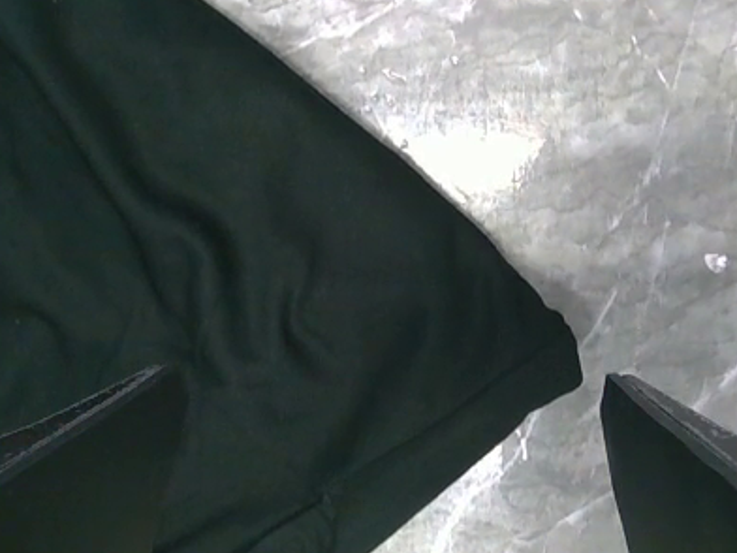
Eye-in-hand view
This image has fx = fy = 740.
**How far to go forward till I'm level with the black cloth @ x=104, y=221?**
10.0cm

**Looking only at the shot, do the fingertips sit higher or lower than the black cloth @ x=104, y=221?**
Lower

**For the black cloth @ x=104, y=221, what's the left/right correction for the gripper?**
Left by 10.5cm

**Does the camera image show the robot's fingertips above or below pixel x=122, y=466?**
Above

